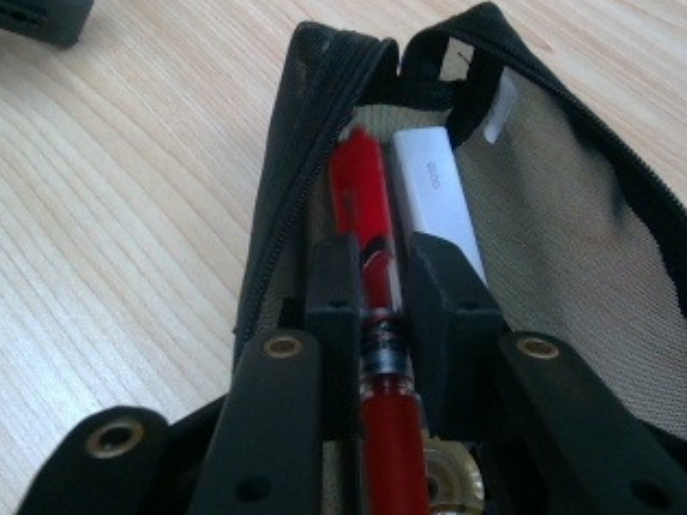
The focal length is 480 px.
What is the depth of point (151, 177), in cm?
18.3
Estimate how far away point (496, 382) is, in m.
0.072
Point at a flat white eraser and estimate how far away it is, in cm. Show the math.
Location: (435, 197)
Edges: (399, 217), (465, 200)
Size in the image = √((465 − 399)² + (217 − 200)²) = 68 px
Actual size ≈ 2.2 cm
Depth = focal length × actual size / size in the image = 480 × 2.2 / 68 = 15.5 cm
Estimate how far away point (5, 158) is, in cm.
18.6
